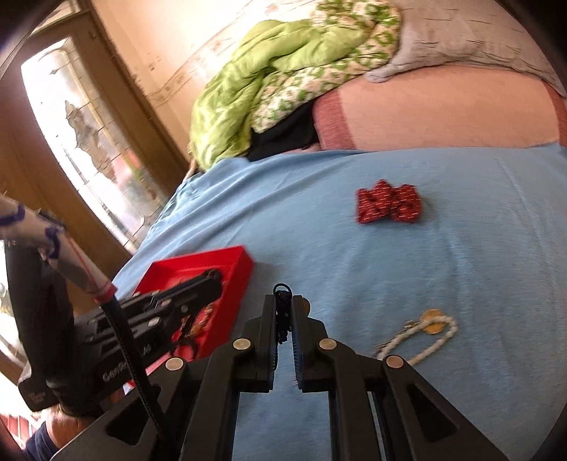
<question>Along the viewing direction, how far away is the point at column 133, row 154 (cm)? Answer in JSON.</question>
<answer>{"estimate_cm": 86.7}</answer>
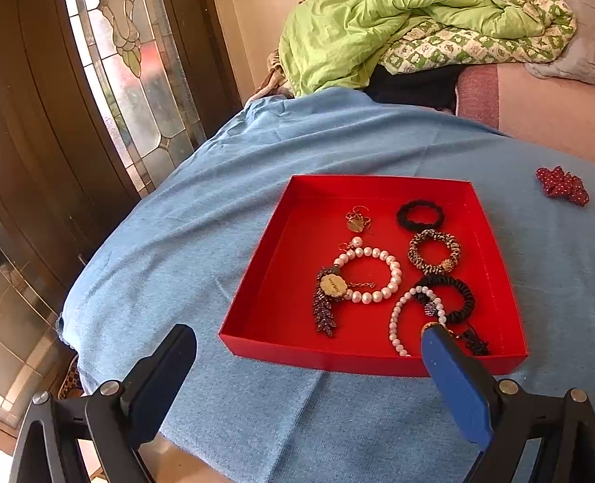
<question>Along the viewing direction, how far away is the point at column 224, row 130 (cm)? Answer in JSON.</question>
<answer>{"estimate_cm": 66.3}</answer>
